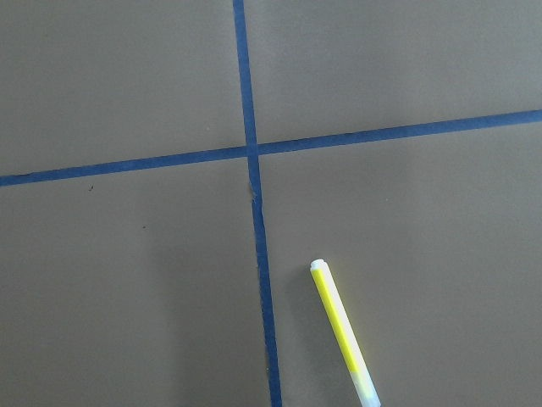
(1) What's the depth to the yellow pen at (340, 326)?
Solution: 33.6 cm.
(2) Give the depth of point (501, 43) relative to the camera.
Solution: 34.1 cm.
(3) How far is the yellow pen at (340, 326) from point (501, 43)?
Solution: 28.4 cm.
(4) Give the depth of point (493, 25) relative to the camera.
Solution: 34.2 cm.
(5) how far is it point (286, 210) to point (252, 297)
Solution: 8.4 cm.
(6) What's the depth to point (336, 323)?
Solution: 33.7 cm.
